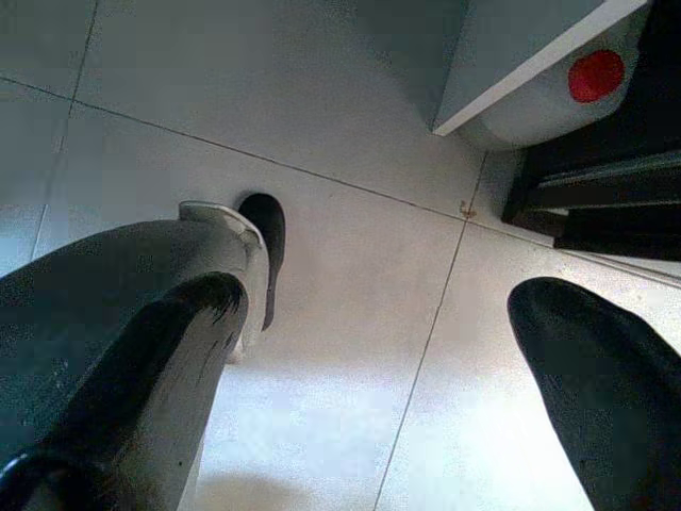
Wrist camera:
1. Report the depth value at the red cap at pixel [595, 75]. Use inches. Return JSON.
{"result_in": 14.5}
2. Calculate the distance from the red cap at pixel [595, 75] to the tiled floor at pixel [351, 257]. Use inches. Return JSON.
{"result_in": 13.9}
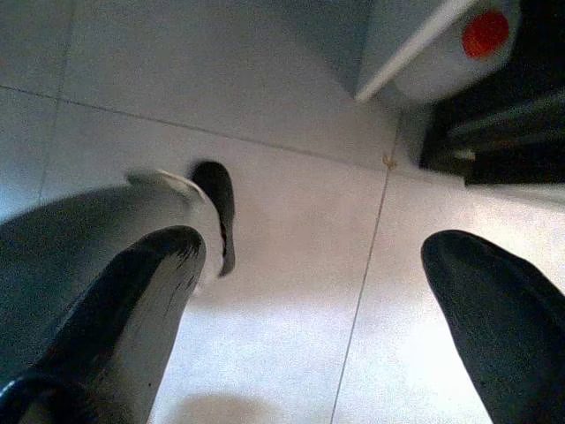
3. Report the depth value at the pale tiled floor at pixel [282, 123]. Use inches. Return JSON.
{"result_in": 22.8}
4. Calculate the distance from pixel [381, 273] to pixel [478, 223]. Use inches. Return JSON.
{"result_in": 7.3}
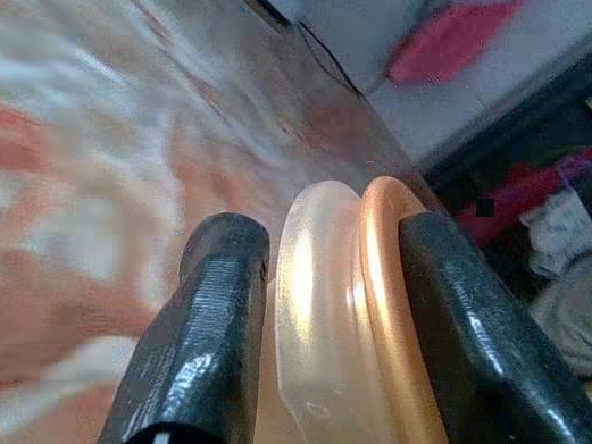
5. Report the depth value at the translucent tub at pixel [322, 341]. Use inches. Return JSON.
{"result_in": 3.1}
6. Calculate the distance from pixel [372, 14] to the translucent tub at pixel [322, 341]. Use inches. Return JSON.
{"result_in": 36.4}
